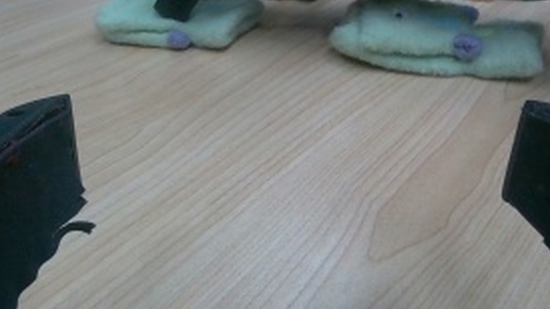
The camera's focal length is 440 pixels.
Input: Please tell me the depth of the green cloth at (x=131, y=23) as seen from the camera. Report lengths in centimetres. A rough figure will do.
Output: 31
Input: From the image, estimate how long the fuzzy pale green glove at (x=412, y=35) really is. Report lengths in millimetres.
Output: 110
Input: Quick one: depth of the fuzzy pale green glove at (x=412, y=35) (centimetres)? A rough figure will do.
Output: 25
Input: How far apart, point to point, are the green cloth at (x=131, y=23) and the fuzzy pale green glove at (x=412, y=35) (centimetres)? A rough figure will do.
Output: 19
